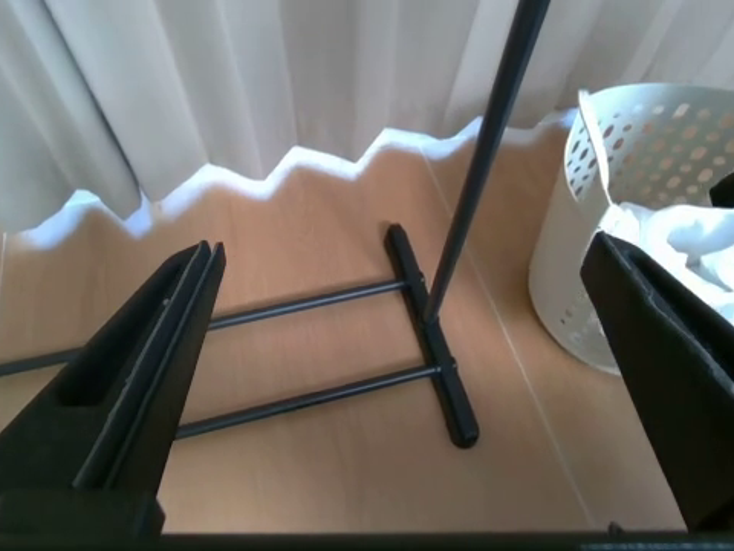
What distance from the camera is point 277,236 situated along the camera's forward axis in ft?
3.126

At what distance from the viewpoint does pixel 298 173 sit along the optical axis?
104.0 centimetres

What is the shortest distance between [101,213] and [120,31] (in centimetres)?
38.6

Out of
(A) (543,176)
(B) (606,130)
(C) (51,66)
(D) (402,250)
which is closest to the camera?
(C) (51,66)

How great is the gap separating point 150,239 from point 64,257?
15.0 cm

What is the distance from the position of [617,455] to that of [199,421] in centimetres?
63.3

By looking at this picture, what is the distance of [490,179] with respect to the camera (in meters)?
1.058

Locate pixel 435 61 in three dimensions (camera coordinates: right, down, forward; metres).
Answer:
(0.124, -0.390, 0.919)

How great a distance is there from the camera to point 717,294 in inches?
21.42

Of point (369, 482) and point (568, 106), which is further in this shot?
point (568, 106)

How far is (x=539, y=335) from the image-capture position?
0.869 metres

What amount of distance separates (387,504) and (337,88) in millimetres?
686

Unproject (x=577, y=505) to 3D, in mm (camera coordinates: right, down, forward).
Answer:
(304, 332, 728)

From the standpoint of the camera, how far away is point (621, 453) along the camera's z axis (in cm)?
77.1

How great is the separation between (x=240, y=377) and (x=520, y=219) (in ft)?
1.996

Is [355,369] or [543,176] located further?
[543,176]

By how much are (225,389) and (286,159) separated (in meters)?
0.483

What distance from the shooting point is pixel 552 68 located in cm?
99.0

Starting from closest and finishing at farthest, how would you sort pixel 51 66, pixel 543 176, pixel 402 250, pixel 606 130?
1. pixel 51 66
2. pixel 606 130
3. pixel 402 250
4. pixel 543 176

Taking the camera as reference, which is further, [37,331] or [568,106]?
[568,106]

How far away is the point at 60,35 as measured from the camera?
0.644m

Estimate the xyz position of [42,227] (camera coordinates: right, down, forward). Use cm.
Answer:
(-60.6, -9.0, 93.7)

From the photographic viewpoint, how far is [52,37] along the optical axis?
2.093 ft
